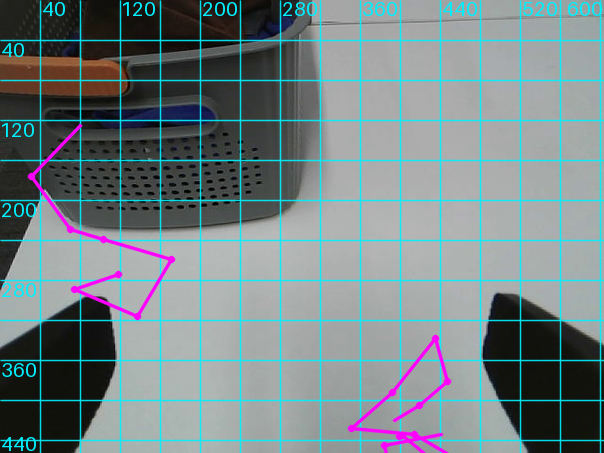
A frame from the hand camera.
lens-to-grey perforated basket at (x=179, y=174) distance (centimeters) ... 38.1
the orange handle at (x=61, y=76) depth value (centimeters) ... 29.2
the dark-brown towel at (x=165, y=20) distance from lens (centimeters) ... 42.0
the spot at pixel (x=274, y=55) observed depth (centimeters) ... 30.6
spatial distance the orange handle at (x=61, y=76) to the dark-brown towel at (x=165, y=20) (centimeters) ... 15.7
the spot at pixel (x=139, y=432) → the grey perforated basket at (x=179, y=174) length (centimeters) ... 19.2
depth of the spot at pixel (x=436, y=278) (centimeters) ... 40.7
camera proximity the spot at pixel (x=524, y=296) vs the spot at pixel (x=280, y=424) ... spot at pixel (x=280, y=424)
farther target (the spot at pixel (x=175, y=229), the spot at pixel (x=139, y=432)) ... spot at pixel (x=175, y=229)
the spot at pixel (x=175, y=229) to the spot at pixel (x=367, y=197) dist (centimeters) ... 19.1
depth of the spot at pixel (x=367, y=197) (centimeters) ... 46.9
